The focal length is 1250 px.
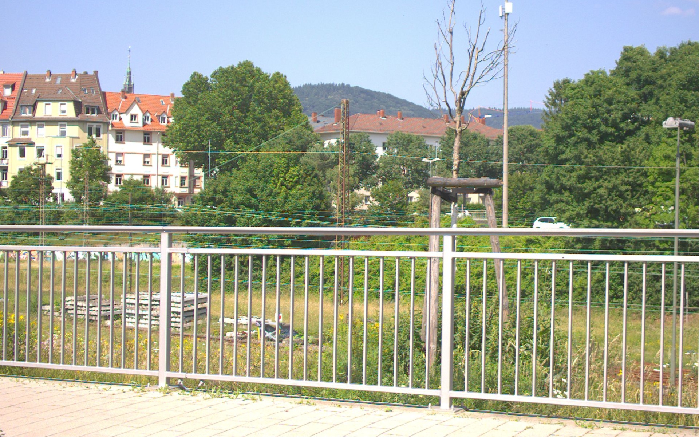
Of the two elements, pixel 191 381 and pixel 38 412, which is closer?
pixel 38 412

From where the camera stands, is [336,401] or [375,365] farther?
[375,365]

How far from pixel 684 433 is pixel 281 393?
3.50 m

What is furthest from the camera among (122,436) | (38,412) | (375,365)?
(375,365)

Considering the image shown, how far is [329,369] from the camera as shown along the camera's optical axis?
1132 cm

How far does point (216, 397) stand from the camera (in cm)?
967

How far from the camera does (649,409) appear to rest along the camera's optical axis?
9.03 metres

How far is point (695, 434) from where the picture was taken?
27.8ft

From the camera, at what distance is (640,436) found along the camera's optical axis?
26.9 ft

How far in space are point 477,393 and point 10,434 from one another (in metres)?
3.27

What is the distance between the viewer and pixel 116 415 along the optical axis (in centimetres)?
908

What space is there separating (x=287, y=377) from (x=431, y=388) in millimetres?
2283

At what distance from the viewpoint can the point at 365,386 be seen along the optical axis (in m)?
10.2

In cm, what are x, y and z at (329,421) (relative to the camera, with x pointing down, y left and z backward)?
(143, 12, -867)

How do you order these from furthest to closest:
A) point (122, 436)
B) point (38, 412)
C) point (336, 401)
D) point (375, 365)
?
1. point (375, 365)
2. point (336, 401)
3. point (38, 412)
4. point (122, 436)

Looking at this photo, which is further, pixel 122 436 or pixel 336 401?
pixel 336 401

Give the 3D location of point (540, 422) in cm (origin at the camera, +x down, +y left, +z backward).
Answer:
(147, -137, -884)

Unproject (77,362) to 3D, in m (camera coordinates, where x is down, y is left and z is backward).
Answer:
(1.41, 2.57, -11.87)

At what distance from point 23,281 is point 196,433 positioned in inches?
117

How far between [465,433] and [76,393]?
11.4 ft

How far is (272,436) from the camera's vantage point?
819cm

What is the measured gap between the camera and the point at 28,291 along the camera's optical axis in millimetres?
10814

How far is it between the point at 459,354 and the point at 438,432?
78cm
